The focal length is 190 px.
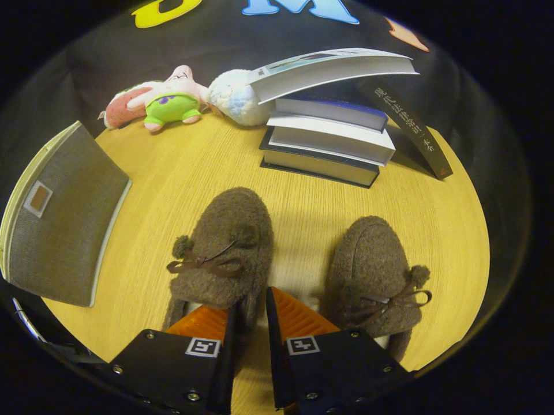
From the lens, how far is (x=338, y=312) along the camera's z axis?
0.129 meters

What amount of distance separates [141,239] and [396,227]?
13.74 inches

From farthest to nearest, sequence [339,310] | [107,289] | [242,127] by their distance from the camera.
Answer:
[242,127] > [107,289] > [339,310]

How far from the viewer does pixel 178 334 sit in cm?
6.4

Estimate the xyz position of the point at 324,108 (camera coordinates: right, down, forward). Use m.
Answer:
(0.064, -0.145, 0.207)

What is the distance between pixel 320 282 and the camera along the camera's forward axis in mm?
182

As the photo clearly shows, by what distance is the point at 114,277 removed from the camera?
0.560 feet

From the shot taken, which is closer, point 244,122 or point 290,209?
point 290,209

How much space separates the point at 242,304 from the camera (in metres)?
0.109

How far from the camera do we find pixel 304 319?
0.090 metres

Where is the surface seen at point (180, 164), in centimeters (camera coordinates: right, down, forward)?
(-16.2, -8.6, 28.5)

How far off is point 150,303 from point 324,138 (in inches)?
12.35

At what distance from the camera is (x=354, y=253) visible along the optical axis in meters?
0.148

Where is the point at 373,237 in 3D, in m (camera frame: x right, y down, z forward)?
(0.086, 0.029, 0.151)

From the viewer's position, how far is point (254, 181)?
260mm

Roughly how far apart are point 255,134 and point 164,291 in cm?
32.8

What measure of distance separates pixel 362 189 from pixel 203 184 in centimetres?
23.0

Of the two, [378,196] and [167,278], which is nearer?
[167,278]

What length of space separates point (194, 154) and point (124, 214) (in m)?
0.168

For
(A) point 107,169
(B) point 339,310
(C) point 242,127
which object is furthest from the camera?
(C) point 242,127

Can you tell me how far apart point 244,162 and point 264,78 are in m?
0.153

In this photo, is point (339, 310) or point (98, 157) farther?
point (98, 157)

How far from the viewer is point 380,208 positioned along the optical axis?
23.8 cm
